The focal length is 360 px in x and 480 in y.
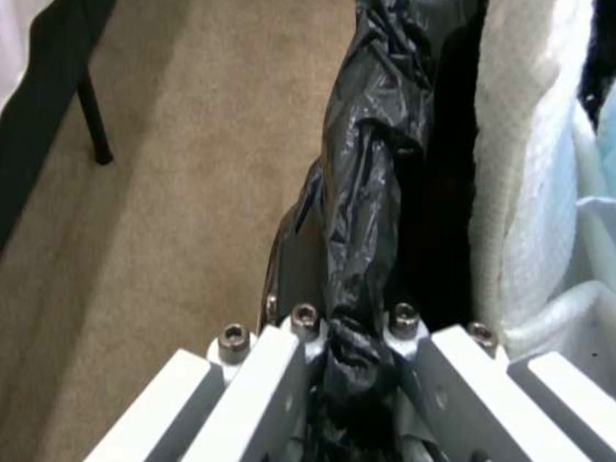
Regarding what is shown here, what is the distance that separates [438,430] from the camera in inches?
3.33

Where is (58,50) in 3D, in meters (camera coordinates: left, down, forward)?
(0.288, -0.156, 0.399)

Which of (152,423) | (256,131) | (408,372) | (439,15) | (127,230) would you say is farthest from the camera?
(256,131)

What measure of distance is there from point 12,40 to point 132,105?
1.552 ft

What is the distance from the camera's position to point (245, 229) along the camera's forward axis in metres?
0.643

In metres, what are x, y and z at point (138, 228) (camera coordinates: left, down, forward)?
(0.287, -0.004, 0.594)

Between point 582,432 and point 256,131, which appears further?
point 256,131

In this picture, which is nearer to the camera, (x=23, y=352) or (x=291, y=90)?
(x=23, y=352)

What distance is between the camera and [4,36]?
0.801 feet

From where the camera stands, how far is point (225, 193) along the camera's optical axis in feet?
2.180

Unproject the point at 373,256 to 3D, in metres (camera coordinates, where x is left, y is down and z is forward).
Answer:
(-0.018, 0.005, 0.098)

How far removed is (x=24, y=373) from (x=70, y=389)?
6.3cm

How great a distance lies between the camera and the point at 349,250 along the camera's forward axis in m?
0.100

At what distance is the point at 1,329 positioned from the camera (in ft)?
1.578

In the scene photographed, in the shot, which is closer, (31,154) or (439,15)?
(439,15)

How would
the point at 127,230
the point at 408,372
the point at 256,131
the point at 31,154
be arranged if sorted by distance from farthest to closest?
the point at 256,131 > the point at 127,230 > the point at 31,154 > the point at 408,372

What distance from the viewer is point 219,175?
67.8 cm

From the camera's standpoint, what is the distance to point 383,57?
4.39 inches

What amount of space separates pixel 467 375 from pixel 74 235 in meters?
0.636

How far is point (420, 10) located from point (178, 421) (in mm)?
109

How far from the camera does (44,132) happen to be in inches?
15.49

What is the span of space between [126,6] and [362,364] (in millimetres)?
942
